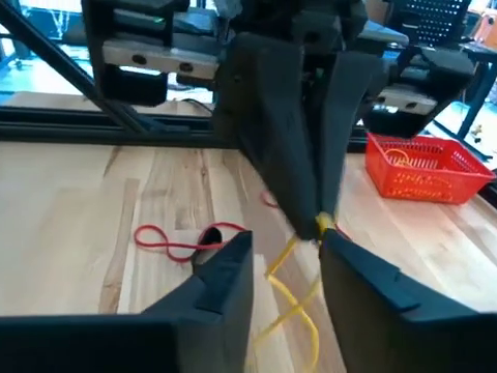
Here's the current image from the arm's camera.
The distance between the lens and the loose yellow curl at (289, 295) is 303 mm.
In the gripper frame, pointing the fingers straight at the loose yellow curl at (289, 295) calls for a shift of 16 mm right and 143 mm down.
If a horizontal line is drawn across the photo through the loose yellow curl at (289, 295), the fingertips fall above it.
